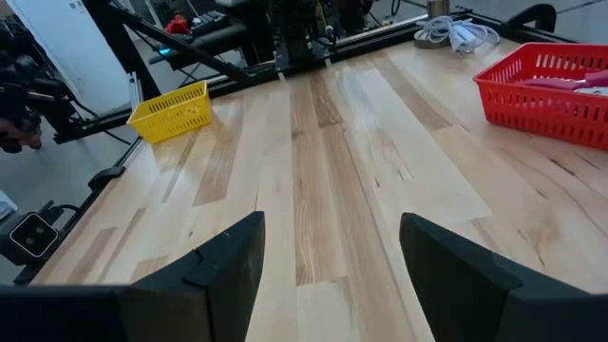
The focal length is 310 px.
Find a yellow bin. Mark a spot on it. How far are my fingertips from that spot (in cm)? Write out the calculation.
Where the fingertips would meet: at (334, 224), depth ≈ 10.9 cm
Yellow bin: at (167, 115), depth ≈ 57.1 cm
Forward = object depth - fingertip depth = 57.1 - 10.9 = 46.2 cm
Right of the fingertips ≈ -26.5 cm
Down from the fingertips ≈ -12.3 cm
Straight-line distance = √(forward² + right² + down²) = √(46.2² + (-26.5)² + (-12.3)²) = 54.7 cm
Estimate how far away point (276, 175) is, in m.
0.394
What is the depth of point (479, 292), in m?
0.064
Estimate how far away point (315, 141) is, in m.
0.436
